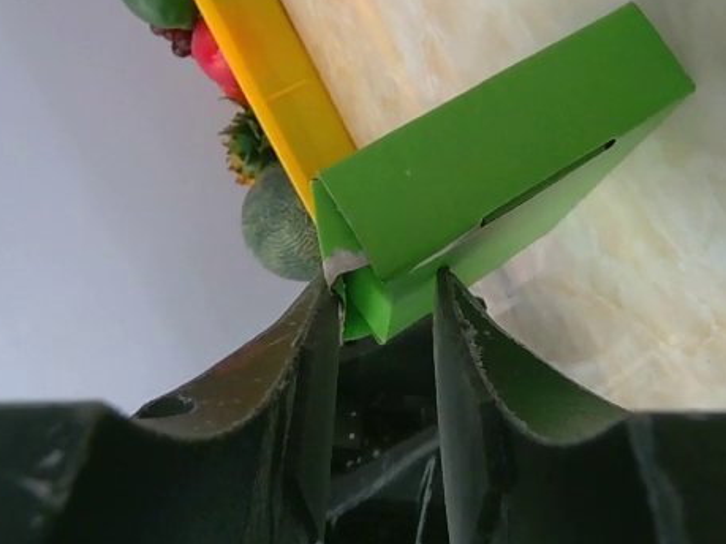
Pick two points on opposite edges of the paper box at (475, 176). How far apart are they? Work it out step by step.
Physical span ≈ 8.8 cm
Edges: (326, 273), (670, 52)
Span in the image = √((670 − 326)² + (273 − 52)²) = 409 px
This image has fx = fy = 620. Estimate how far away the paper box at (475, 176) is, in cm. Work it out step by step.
Depth = focal length × physical span ÷ span in the image = 620 × 8.8 ÷ 409 = 13.3 cm
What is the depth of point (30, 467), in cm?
3.1
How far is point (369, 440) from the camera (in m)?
0.304
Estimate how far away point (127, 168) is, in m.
0.795
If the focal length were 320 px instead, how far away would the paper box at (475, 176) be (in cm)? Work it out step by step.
Depth = focal length × physical span ÷ span in the image = 320 × 8.8 ÷ 409 = 6.9 cm
